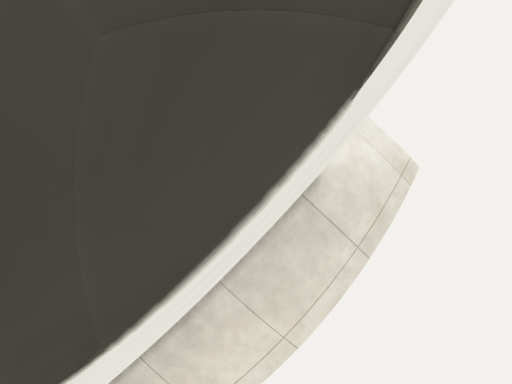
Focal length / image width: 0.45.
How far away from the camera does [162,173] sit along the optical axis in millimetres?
157

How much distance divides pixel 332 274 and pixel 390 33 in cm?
104.6

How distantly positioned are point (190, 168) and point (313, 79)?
0.190 metres

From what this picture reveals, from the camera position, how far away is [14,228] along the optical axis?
0.066 meters

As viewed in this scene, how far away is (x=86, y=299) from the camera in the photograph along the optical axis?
181 millimetres

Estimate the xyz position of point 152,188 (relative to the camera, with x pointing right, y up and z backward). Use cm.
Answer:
(-7.7, 0.3, -16.0)

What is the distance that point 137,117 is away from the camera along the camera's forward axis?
9.9 centimetres

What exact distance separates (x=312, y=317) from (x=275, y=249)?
395 millimetres

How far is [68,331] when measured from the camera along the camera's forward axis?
0.184 meters

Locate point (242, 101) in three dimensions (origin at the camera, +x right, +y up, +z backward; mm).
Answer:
(-11, 71, -173)

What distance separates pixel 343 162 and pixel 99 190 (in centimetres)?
132.8

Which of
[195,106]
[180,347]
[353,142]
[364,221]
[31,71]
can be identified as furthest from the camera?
[353,142]

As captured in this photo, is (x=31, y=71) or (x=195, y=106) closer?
(x=31, y=71)

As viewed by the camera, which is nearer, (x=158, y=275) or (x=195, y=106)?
(x=195, y=106)

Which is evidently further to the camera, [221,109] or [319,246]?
[319,246]

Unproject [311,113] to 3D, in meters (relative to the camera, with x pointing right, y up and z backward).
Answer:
(0.100, 0.141, -0.391)

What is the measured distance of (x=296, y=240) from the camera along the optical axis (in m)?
1.113

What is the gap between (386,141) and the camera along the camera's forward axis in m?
1.376

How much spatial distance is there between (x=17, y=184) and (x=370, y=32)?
0.444 metres

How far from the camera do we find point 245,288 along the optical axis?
1018 millimetres

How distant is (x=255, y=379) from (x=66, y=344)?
99.9cm

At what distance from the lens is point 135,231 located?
0.601 ft

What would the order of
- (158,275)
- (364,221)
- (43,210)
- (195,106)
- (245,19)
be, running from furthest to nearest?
(364,221) > (158,275) > (195,106) > (245,19) > (43,210)
